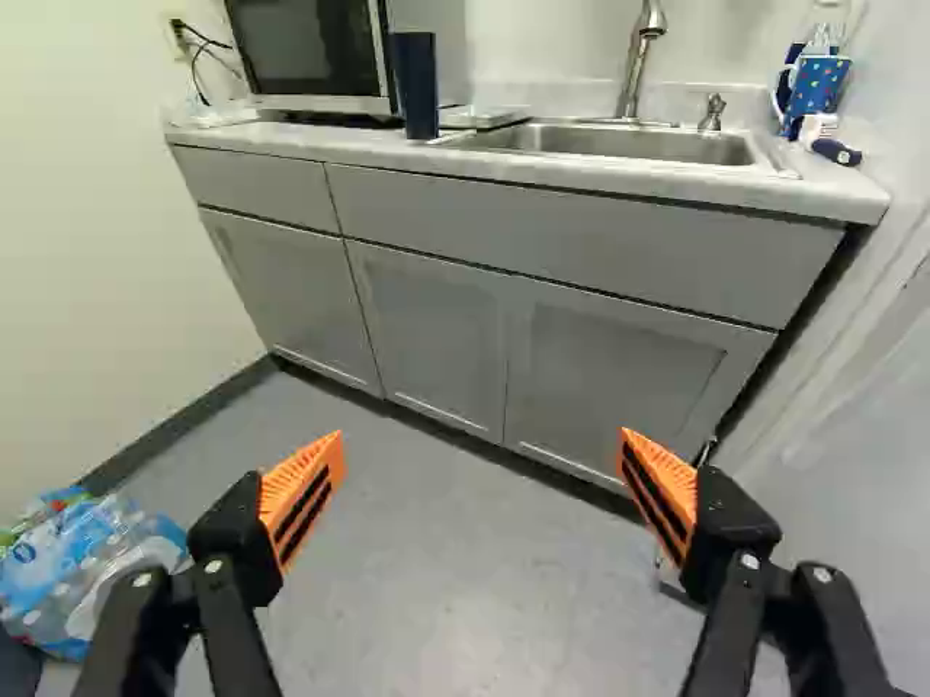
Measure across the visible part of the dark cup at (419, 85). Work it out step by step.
True size ≈ 6.9 cm
Edges: (399, 86), (437, 85)
Apparent size = sqrt((437 - 399)^2 + (86 - 85)^2) = 38 px
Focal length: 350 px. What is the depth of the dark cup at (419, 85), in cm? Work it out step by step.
Depth = focal length * true size / apparent size = 350 * 6.9 / 38 = 63.6 cm
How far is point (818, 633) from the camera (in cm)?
8.7
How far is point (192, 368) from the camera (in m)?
1.093
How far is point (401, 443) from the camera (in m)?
1.050
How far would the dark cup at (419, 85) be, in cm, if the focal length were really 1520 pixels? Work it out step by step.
Depth = focal length * true size / apparent size = 1520 * 6.9 / 38 = 276.0 cm
